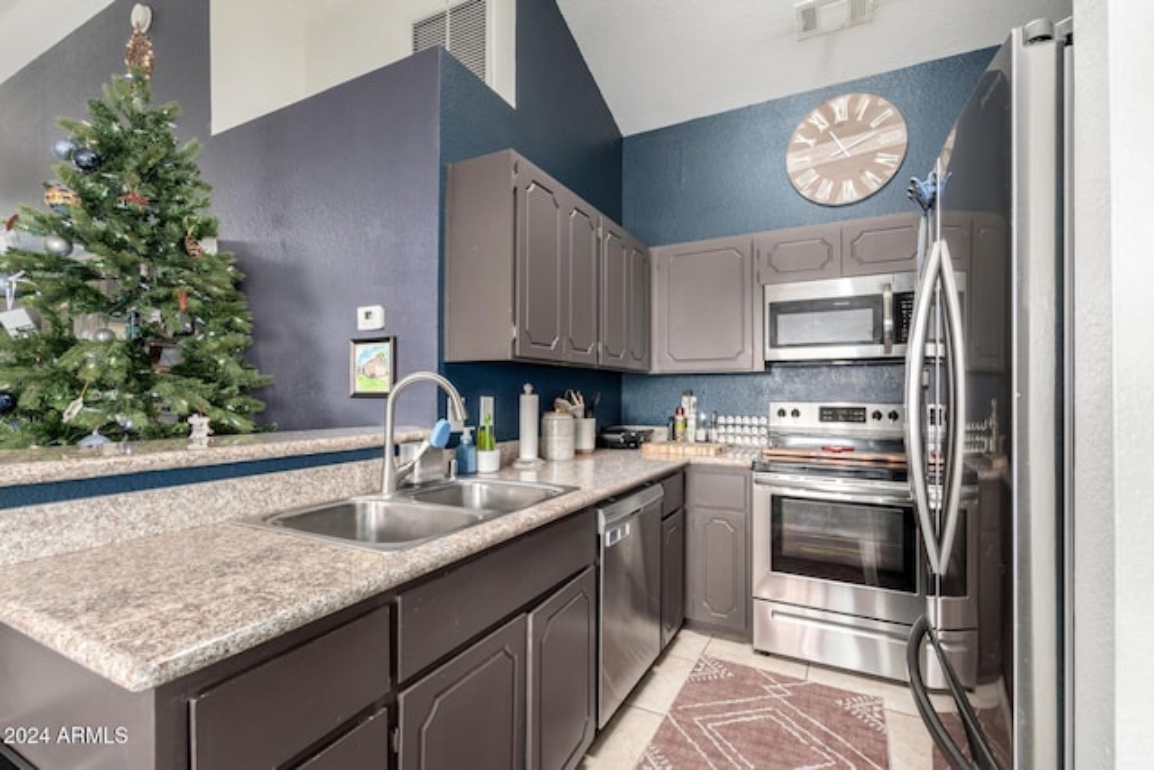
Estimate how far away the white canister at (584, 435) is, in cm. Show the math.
Opposite edges: (585, 417), (585, 454)
True span ≈ 20.8 cm
Span in pixels = 454 − 417 = 37 px
Focal length ≈ 500 px
Distance from the camera = focal length × true span / span in pixels = 500 × 20.8 / 37 = 281.1 cm
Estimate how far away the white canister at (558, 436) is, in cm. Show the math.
Opposite edges: (557, 411), (557, 461)
True span ≈ 25.4 cm
Span in pixels = 461 − 411 = 50 px
Distance from the camera = focal length × true span / span in pixels = 500 × 25.4 / 50 = 254.0 cm
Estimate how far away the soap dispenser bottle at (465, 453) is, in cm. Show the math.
Opposite edges: (465, 427), (467, 475)
True span ≈ 20.4 cm
Span in pixels = √((467 − 465)² + (475 − 427)²) = 48 px
Distance from the camera = focal length × true span / span in pixels = 500 × 20.4 / 48 = 212.5 cm
